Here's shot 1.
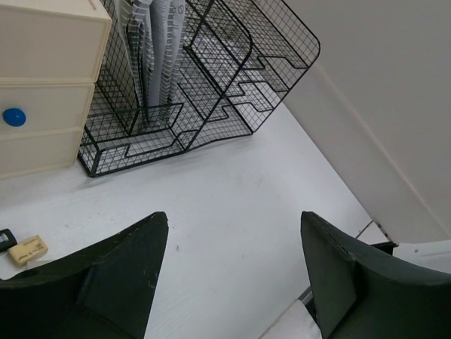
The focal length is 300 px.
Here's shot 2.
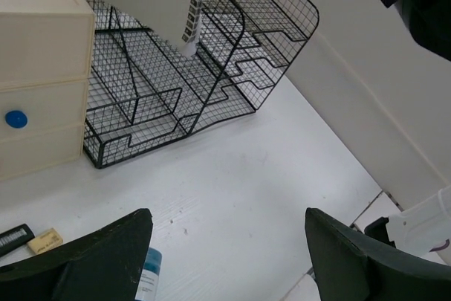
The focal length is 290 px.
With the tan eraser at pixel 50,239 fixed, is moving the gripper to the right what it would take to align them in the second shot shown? no
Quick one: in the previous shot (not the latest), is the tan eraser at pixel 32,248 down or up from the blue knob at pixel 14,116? down
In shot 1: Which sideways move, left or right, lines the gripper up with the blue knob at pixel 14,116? left
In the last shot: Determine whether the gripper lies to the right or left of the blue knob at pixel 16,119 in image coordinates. right
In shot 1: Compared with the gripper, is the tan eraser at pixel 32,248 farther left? yes
